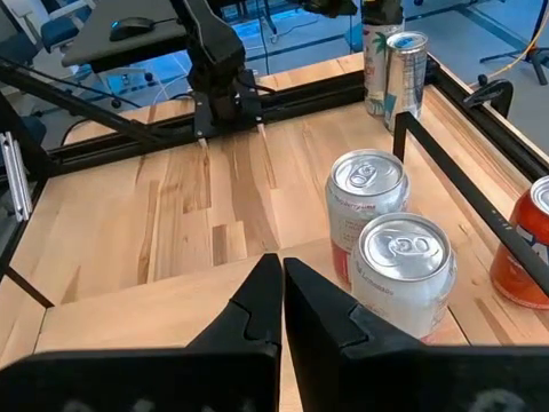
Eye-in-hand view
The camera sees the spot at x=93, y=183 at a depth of 25.3 in.
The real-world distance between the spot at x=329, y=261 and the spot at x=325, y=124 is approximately 12.7 in.
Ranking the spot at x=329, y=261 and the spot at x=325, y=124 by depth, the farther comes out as the spot at x=325, y=124.
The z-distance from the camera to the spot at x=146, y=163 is 25.8 in.
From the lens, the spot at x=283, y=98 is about 27.5 in away.
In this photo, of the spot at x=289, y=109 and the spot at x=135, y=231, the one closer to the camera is the spot at x=135, y=231.
